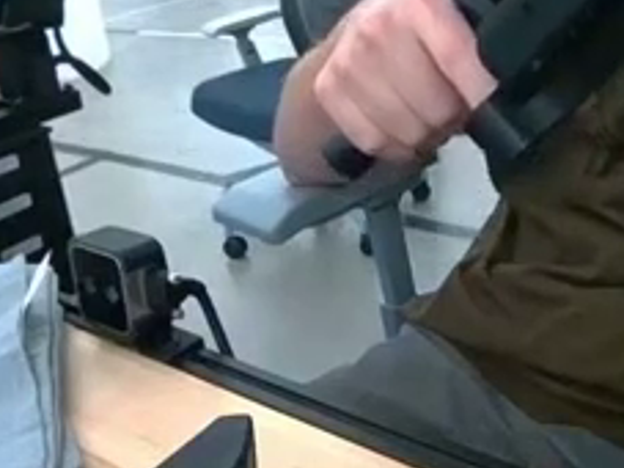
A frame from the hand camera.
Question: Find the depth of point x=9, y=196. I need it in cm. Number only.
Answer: 83.4

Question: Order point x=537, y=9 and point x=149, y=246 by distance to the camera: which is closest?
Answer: point x=537, y=9

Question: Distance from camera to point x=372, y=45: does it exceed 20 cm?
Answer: yes

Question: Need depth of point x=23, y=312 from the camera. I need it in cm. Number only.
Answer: 41.2

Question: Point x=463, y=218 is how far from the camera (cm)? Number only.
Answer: 247.6

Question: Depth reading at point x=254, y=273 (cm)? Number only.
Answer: 229.2

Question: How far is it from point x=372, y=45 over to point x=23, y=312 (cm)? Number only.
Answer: 20.8

